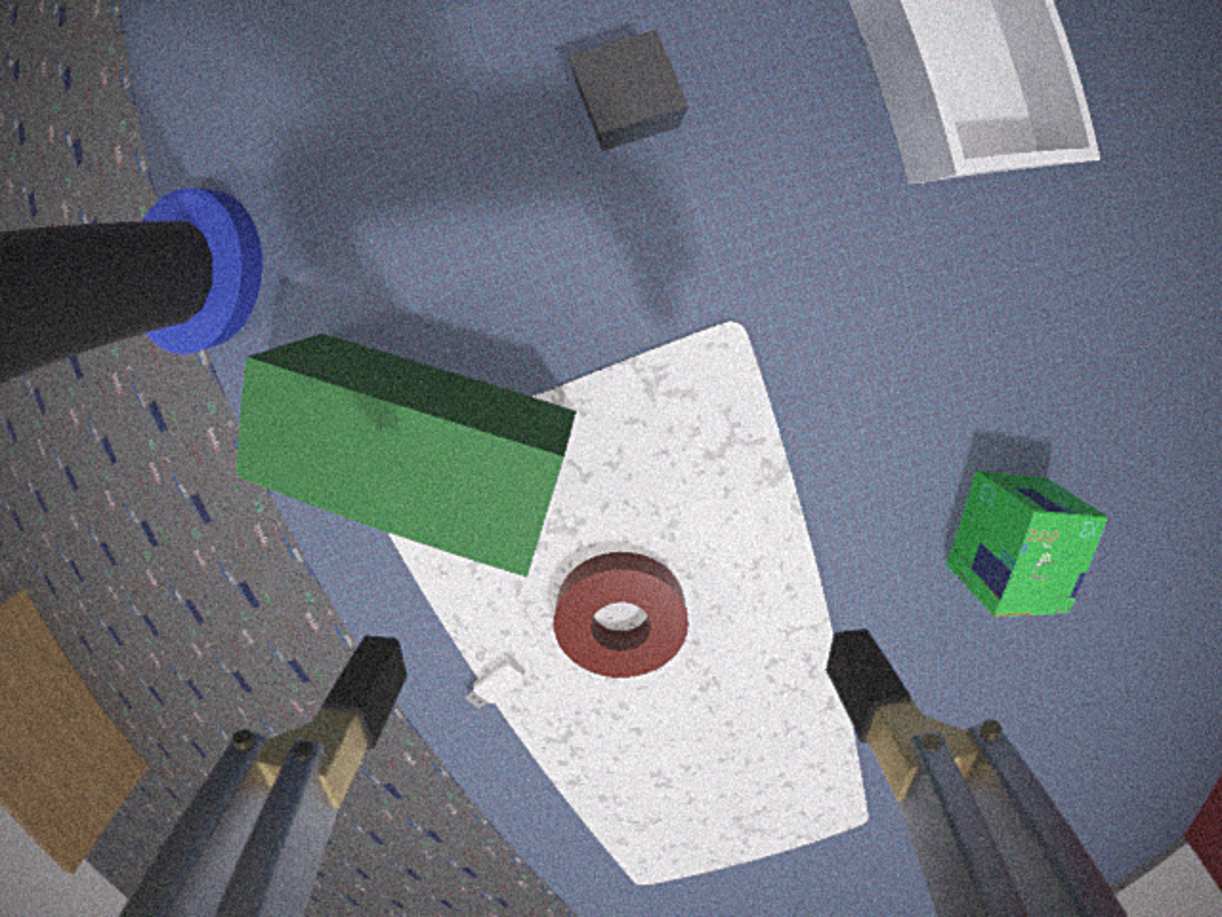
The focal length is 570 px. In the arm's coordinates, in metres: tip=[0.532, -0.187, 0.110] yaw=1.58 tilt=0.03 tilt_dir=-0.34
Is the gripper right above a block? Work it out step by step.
Block: pixel (403, 447)
Going straight down, the gripper lands at: (617, 453)
Error right in the picture: about -0.082 m
Error up in the picture: about 0.026 m
Picture right, in the arm's axes = (cos(yaw), sin(yaw)) = (cos(1.58), sin(1.58)) = (-0.009, 1.000)
Picture up, in the arm's axes = (-sin(yaw), cos(yaw)) = (-1.000, -0.009)
Move = error right * picture right + error up * picture up = -0.082 * (-0.009, 1.000) + 0.026 * (-1.000, -0.009) = (-0.025, -0.082) m
New position = tip + move = (0.532, -0.187) + (-0.025, -0.082) = (0.507, -0.269) m
Length of the move = sqrt((-0.025)^2 + (-0.082)^2) = 0.086 m
Lined up (within 0.02 m)? 0.086 >= 0.02, so no
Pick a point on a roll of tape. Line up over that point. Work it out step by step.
Roll of tape: pixel (621, 585)
Going straight down, the gripper lands at: (617, 453)
Error right in the picture: about 0.001 m
Error up in the picture: about -0.064 m
Picture right, in the arm's axes = (cos(yaw), sin(yaw)) = (cos(1.58), sin(1.58)) = (-0.009, 1.000)
Picture up, in the arm's axes = (-sin(yaw), cos(yaw)) = (-1.000, -0.009)
Move = error right * picture right + error up * picture up = 0.001 * (-0.009, 1.000) + (-0.064) * (-1.000, -0.009) = (0.064, 0.002) m
New position = tip + move = (0.532, -0.187) + (0.064, 0.002) = (0.596, -0.185) m
Length of the move = sqrt(0.064^2 + 0.002^2) = 0.064 m
Already lined up (within 0.02 m)? 0.064 >= 0.02, so no
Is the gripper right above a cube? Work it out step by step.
Cube: pixel (629, 88)
Going straight down, the gripper lands at: (617, 453)
Error right in the picture: about 0.006 m
Error up in the picture: about 0.163 m
Picture right, in the arm's axes = (cos(yaw), sin(yaw)) = (cos(1.58), sin(1.58)) = (-0.009, 1.000)
Picture up, in the arm's axes = (-sin(yaw), cos(yaw)) = (-1.000, -0.009)
Move = error right * picture right + error up * picture up = 0.006 * (-0.009, 1.000) + 0.163 * (-1.000, -0.009) = (-0.163, 0.005) m
New position = tip + move = (0.532, -0.187) + (-0.163, 0.005) = (0.369, -0.182) m
Length of the move = sqrt((-0.163)^2 + 0.005^2) = 0.163 m
Lined up (within 0.02 m)? 0.163 >= 0.02, so no
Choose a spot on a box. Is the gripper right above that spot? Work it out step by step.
Box: pixel (1024, 543)
Going straight down, the gripper lands at: (617, 453)
Error right in the picture: about 0.205 m
Error up in the picture: about -0.030 m
Picture right, in the arm's axes = (cos(yaw), sin(yaw)) = (cos(1.58), sin(1.58)) = (-0.009, 1.000)
Picture up, in the arm's axes = (-sin(yaw), cos(yaw)) = (-1.000, -0.009)
Move = error right * picture right + error up * picture up = 0.205 * (-0.009, 1.000) + (-0.030) * (-1.000, -0.009) = (0.028, 0.205) m
New position = tip + move = (0.532, -0.187) + (0.028, 0.205) = (0.560, 0.018) m
Length of the move = sqrt(0.028^2 + 0.205^2) = 0.207 m
Lined up (within 0.02 m)? 0.207 >= 0.02, so no
